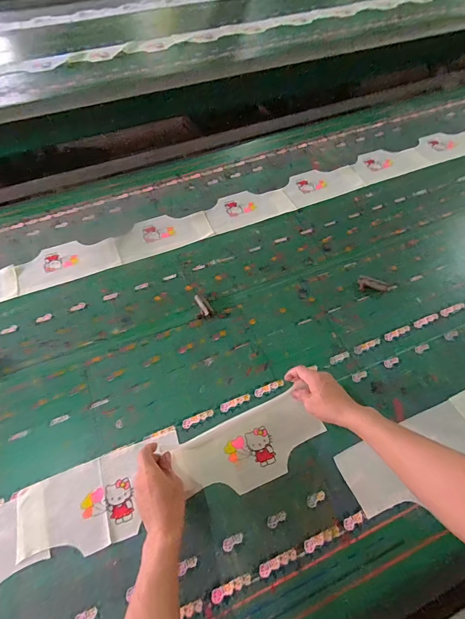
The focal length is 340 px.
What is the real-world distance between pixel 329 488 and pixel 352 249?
55.8 centimetres

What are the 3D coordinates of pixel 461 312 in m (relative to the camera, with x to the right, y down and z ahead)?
(0.508, 0.006, 0.746)

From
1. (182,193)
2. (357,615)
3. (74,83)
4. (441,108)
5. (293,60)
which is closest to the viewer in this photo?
(357,615)

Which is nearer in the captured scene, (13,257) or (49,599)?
(49,599)

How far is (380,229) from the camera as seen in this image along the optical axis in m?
0.90

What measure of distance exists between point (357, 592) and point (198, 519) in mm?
259

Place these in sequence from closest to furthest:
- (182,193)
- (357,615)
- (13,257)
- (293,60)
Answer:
(357,615) → (13,257) → (182,193) → (293,60)

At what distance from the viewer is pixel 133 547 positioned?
0.53 metres

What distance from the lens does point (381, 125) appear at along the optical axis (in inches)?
45.11

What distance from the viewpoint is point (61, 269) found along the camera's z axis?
84.8 centimetres

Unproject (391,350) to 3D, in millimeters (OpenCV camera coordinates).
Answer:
(335, 85, 708)

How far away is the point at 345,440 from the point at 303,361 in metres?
0.17

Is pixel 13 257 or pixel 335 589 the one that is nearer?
pixel 335 589

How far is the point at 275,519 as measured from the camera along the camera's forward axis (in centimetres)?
54.8

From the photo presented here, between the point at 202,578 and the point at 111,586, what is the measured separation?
0.14m

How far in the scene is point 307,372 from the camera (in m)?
0.59

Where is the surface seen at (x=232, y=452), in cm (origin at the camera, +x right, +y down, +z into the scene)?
(0.0, 25.4, 59.7)

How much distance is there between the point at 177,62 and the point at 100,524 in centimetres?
170.6

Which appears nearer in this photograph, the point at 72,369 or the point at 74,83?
the point at 72,369

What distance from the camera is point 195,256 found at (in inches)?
33.67

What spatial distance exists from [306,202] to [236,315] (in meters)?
0.41

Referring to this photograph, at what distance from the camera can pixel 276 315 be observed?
771mm

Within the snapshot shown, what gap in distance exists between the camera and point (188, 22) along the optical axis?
1755 millimetres
